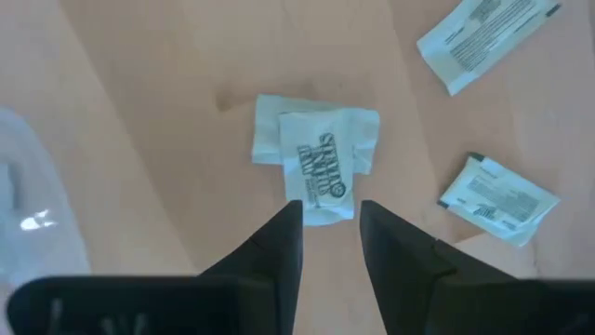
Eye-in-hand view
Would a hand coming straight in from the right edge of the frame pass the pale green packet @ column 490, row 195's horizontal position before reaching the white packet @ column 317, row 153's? Yes
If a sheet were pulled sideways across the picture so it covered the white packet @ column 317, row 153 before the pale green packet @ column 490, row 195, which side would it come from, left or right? Left
